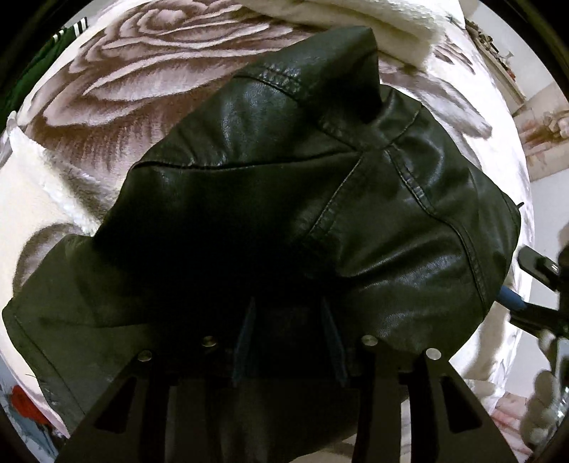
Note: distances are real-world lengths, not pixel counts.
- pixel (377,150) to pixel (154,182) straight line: 0.14 m
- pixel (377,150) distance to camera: 0.13 m
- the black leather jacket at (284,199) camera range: 0.11 m
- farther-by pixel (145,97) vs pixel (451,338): 0.03 m
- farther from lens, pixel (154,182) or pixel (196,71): Pixel (196,71)
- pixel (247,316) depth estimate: 0.09 m
